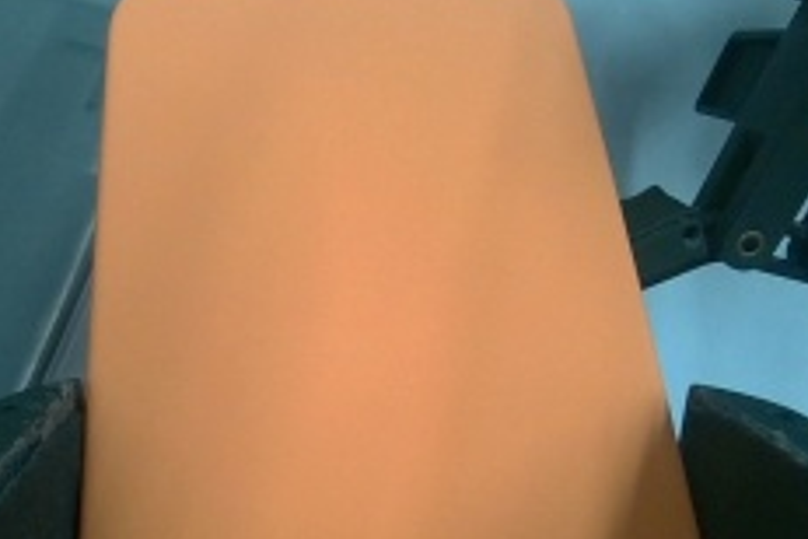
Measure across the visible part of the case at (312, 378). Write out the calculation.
Real size ≈ 6.7 cm
Edges: (89, 378), (659, 378)
Apparent size = 659 − 89 = 570 px
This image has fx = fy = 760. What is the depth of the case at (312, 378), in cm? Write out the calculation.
Distance = focal length × real size / apparent size = 760 × 6.7 / 570 = 8.9 cm
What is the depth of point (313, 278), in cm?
9.2
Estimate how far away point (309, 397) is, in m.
0.09
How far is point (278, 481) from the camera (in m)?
0.08
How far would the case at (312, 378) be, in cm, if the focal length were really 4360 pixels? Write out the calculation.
Distance = focal length × real size / apparent size = 4360 × 6.7 / 570 = 51.2 cm
